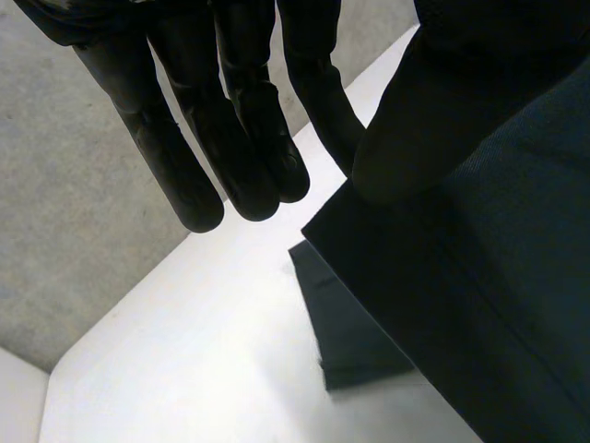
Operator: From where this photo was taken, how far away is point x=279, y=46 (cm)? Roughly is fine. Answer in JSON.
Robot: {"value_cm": 82}
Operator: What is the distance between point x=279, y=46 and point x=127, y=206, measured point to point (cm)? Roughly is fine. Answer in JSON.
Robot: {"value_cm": 49}
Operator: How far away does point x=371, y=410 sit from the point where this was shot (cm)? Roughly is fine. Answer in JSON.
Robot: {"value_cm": 28}
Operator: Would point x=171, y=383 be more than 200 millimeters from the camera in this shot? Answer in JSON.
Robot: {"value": true}
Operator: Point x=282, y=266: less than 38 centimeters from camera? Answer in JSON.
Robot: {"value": false}
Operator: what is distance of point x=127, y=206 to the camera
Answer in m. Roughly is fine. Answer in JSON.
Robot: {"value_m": 0.74}
